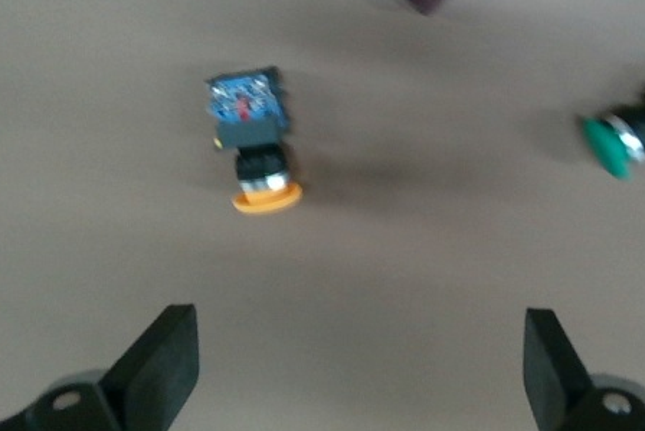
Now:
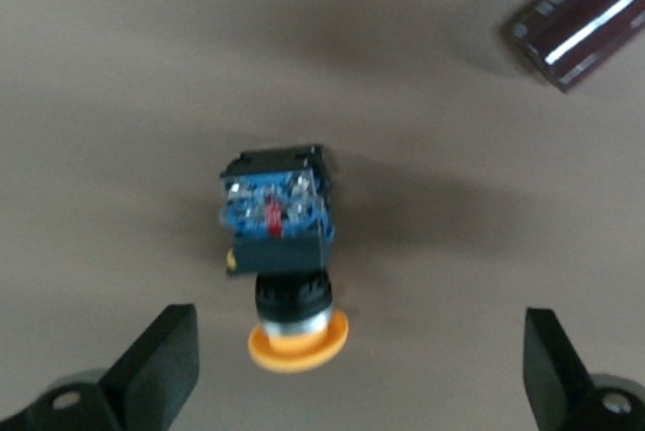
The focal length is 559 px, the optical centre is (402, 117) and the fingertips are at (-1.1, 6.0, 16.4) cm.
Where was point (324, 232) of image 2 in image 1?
[277, 118]
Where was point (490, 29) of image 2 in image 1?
out of view
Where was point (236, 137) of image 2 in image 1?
[219, 63]
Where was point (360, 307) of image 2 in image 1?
[312, 183]
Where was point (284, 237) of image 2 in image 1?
[250, 120]
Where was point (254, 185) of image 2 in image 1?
[228, 86]
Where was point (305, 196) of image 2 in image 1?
[262, 93]
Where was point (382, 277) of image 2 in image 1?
[325, 158]
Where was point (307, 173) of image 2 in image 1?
[262, 78]
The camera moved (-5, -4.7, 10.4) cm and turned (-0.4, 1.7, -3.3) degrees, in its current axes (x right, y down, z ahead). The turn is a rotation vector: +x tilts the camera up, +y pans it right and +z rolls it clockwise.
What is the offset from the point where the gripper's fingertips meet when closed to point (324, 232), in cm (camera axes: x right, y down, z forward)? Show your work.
Match in image 1: (277, 118)
Lens distortion: small
Without the rotation = (277, 118) rotated by (0.4, -1.7, 3.3) degrees = (260, 106)
Disparity in y = 106 − 232 = -126 px
Pixels from centre = 106 − 117 = -11 px
Depth = (focal length × move down − pixels from centre × move ahead) / disparity = (559 × (-4.7) − (-11) × 10.4) / (-126) = (-2627.3 − (-114.4)) / (-126) = -2512.9 / (-126) = 19.9 cm
Right of the camera = (x − centre x) × depth / focal length = (324 − 402) × 19.9 / 559 = -2.8 cm
Down from the camera = (y − centre y) × depth / focal length = (232 − 117) × 19.9 / 559 = 4.1 cm
From the fingertips = (right, down, depth) − fingertips = (-2.8, 4.1, 19.9) − (-1.1, 6.0, 16.4) = (-1.7, -1.9, 3.5) cm
Between the fingers? no
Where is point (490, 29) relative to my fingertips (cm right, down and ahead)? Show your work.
Match in image 1: out of view, so can't triangulate
Depth by eye ≈ 20.4 cm
Right of the camera = (x − centre x) × depth / focal length = (490 − 402) × 20.4 / 559 = 3.2 cm
Down from the camera = (y − centre y) × depth / focal length = (29 − 117) × 20.4 / 559 = -3.2 cm
From the fingertips = (right, down, depth) − fingertips = (3.2, -3.2, 20.4) − (-1.1, 6.0, 16.4) = (4.3, -9.2, 4.0) cm
Between the fingers? no
